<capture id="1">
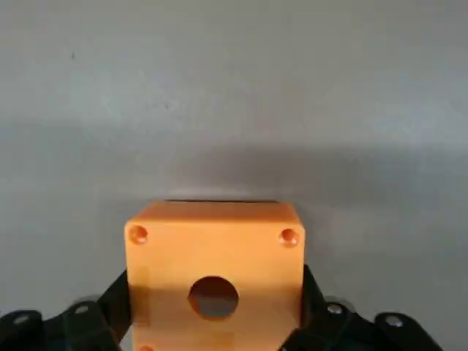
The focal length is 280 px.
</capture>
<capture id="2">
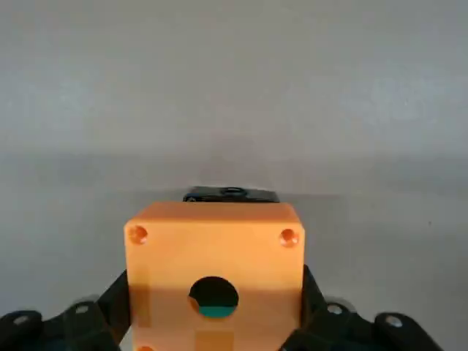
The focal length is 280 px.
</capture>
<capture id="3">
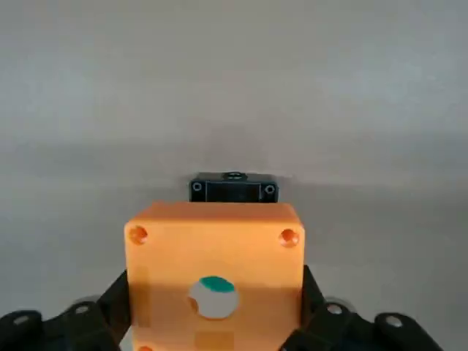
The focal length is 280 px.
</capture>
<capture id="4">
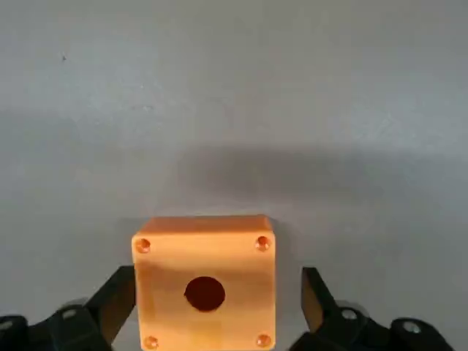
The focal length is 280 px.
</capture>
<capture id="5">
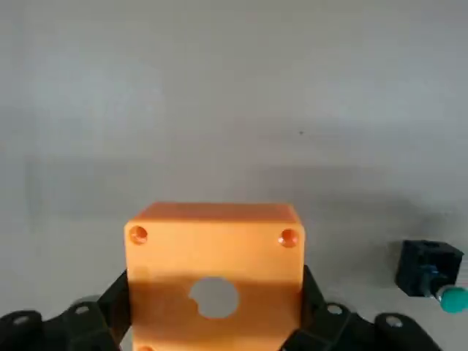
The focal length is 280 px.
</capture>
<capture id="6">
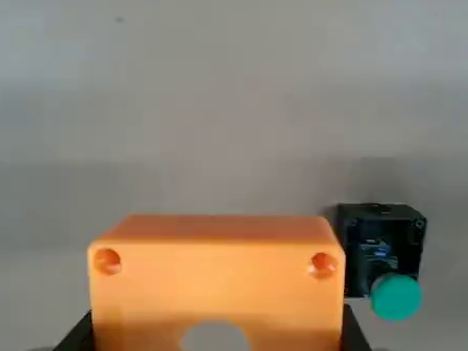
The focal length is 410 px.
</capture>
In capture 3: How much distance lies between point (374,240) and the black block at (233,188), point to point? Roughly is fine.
Roughly 0.14 m in a straight line.

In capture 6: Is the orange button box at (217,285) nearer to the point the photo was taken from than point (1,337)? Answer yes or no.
Yes.

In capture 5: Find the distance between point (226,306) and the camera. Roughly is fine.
0.44 m, roughly.

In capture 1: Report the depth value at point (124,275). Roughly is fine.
The depth is 0.13 m.

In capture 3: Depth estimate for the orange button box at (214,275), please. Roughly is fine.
It's 0.12 m away.

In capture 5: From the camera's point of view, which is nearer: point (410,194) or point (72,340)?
Point (72,340) is nearer the lens.

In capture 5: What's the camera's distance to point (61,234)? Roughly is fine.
0.40 m or so.

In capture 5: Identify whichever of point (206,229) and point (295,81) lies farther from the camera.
It's point (295,81).

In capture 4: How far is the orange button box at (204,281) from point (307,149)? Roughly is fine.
Somewhere around 0.10 m.

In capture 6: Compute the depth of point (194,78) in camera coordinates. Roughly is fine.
About 0.33 m.

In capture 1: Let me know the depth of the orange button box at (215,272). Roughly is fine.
About 0.12 m from the camera.

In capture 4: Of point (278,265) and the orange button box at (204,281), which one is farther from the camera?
That's point (278,265).

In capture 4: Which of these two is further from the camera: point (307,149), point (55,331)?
That would be point (307,149).

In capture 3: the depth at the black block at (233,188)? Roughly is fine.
About 0.22 m from the camera.

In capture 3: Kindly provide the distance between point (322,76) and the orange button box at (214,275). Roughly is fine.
Around 0.19 m.

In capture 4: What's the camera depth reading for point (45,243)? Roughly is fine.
Somewhere near 0.18 m.

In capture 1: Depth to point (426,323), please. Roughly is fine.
I'd say 0.16 m.

